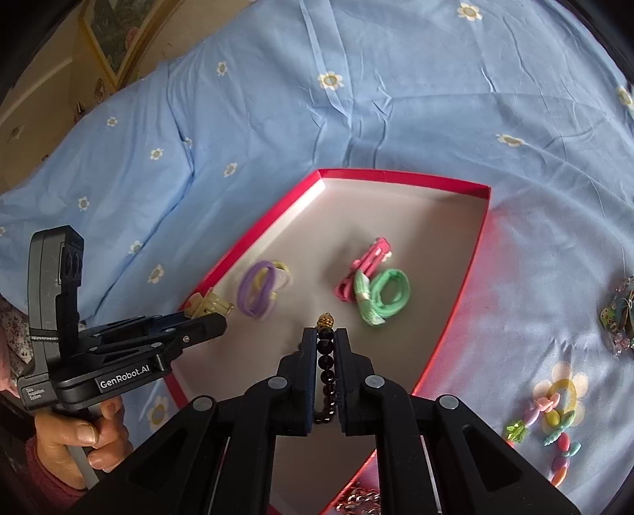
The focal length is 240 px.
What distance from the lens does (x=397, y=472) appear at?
39 mm

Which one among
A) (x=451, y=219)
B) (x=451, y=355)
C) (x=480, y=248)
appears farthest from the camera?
(x=451, y=219)

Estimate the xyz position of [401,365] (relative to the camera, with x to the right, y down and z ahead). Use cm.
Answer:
(4.8, 5.7, 13.5)

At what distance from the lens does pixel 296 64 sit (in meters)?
0.351

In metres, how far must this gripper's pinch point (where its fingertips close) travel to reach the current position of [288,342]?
0.058

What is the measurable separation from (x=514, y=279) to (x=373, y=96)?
377 millimetres

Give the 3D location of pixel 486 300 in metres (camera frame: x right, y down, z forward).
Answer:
(0.111, 0.019, 0.137)

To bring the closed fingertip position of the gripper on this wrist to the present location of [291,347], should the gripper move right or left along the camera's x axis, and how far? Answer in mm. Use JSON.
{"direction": "left", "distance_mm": 24}

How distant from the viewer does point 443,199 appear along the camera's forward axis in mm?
206

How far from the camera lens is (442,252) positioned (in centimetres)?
17.5

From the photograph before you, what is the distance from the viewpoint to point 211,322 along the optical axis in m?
0.169

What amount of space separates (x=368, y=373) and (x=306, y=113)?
0.482 metres

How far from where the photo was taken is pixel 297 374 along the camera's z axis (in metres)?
0.081

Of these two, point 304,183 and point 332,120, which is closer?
point 304,183

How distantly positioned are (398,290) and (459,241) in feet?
0.232

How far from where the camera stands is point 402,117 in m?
0.330

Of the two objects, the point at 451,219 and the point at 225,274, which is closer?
the point at 451,219

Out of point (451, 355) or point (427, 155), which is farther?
point (427, 155)

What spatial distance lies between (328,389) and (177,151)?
2.718ft

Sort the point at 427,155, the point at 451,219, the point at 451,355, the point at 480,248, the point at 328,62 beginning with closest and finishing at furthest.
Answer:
the point at 451,355 → the point at 480,248 → the point at 451,219 → the point at 427,155 → the point at 328,62

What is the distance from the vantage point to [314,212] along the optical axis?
0.277 meters

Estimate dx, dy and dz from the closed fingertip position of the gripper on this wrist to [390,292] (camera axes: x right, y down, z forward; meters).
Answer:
(0.047, -0.022, 0.038)

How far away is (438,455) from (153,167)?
34.95 inches

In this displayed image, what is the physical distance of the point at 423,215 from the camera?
20.8 cm

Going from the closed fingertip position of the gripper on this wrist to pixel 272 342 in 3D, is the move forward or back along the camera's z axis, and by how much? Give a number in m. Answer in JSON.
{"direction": "forward", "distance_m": 0.053}

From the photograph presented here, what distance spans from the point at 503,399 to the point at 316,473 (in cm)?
11.5

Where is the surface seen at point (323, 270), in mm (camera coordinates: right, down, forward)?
(1, -1, 213)
